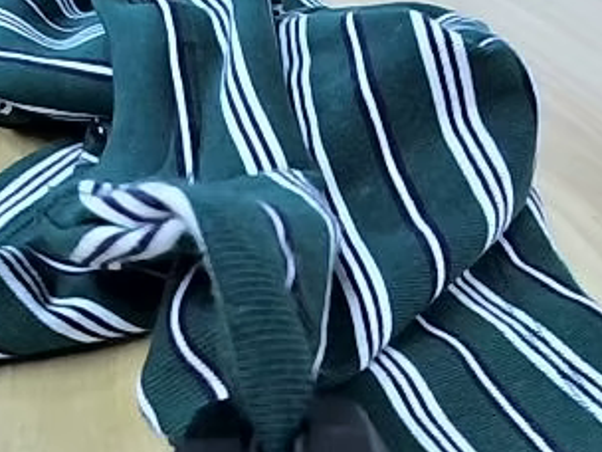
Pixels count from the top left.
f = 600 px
50 centimeters — is the point at x=62, y=171 closer than that to the camera? Yes or no?
Yes
I want the one farther from the camera, the point at x=139, y=385 or the point at x=575, y=217.
The point at x=575, y=217
i need the depth for the point at x=361, y=82
(Unit: cm)
15.8 centimeters
Tell me the distance from the viewpoint to the point at x=14, y=435. (Unit: cm)
12.7 centimeters
What depth would a depth sensor at the camera report for the point at x=597, y=149? (Unit: cm)
24.4 centimeters
